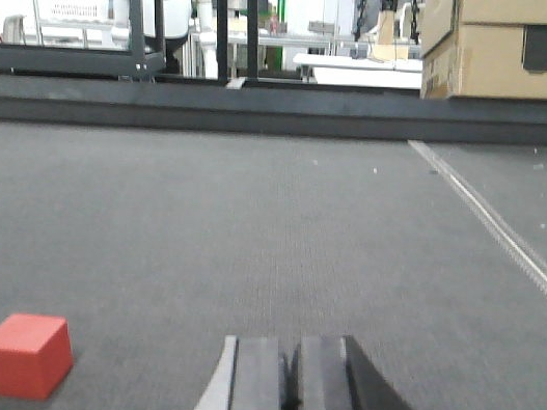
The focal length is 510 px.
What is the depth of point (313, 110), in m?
0.965
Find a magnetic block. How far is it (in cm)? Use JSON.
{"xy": [25, 356], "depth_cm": 29.4}
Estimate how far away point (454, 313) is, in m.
0.414
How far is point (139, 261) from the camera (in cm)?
48.0
